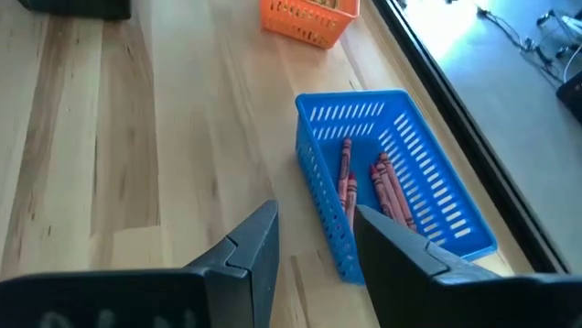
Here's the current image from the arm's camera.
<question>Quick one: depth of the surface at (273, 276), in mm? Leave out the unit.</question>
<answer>87</answer>
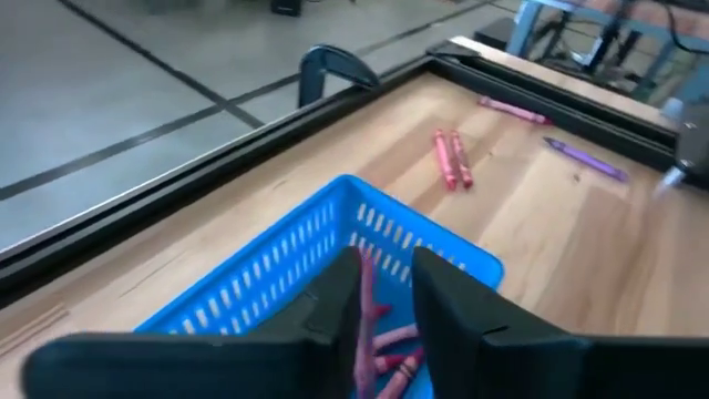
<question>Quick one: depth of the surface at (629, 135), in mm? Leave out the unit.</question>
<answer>413</answer>
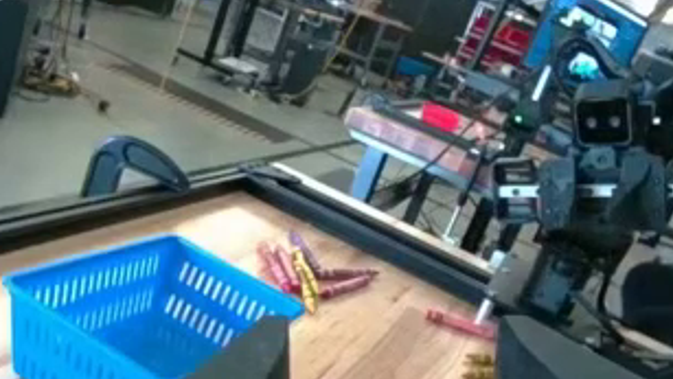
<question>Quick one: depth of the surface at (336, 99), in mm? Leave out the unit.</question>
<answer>5464</answer>
